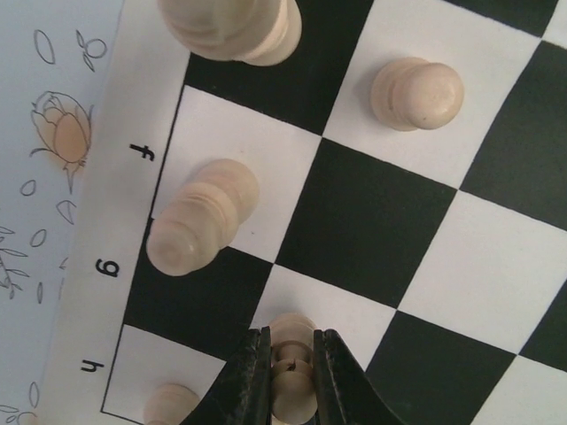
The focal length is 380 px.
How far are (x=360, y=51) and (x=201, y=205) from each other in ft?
0.17

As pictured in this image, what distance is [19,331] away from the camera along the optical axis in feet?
0.41

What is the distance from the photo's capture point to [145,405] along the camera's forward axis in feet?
0.41

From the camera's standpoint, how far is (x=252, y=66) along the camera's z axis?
0.09 m

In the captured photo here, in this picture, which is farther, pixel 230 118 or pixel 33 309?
pixel 33 309

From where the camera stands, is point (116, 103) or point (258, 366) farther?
point (116, 103)

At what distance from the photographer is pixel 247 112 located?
96 mm

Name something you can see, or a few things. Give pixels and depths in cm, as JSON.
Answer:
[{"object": "board", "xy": [403, 212], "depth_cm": 10.0}, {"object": "cream pawn", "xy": [294, 390], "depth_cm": 8.0}]

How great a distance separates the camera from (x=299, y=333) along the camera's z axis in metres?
0.10

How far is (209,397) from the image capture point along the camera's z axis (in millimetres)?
61

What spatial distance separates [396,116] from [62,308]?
0.11m

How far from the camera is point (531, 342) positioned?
0.11 meters

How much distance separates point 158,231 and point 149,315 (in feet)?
0.20

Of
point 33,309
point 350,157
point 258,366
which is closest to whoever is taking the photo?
point 258,366

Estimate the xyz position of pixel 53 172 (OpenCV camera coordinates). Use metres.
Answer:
(-0.065, -0.011, 0.108)

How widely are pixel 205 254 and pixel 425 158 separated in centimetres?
6.0

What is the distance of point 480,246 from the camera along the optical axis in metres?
0.10

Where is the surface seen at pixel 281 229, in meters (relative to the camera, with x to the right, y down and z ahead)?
(-0.001, 0.005, 0.105)
